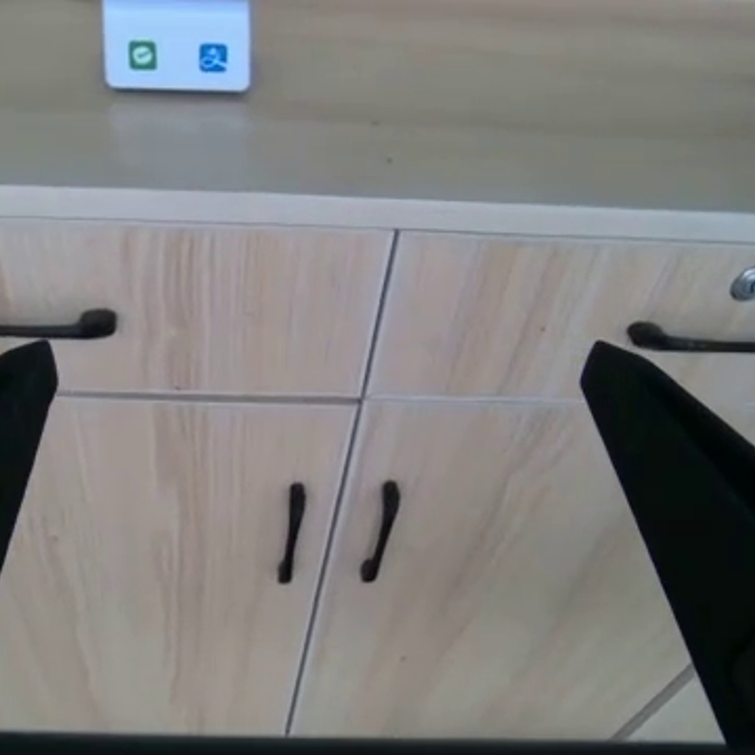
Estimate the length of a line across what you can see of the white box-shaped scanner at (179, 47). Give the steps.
Actual span ≈ 9.4 cm
Edges: (103, 47), (250, 47)
Span in the image = 250 − 103 = 147 px
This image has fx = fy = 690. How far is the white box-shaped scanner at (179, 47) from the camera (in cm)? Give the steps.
Depth = focal length × actual span / span in the image = 690 × 9.4 / 147 = 44.1 cm
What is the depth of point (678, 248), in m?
0.405
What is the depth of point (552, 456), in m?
0.528
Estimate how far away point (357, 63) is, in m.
0.535
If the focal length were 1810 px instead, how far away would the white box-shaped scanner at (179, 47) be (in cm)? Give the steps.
Depth = focal length × actual span / span in the image = 1810 × 9.4 / 147 = 115.7 cm
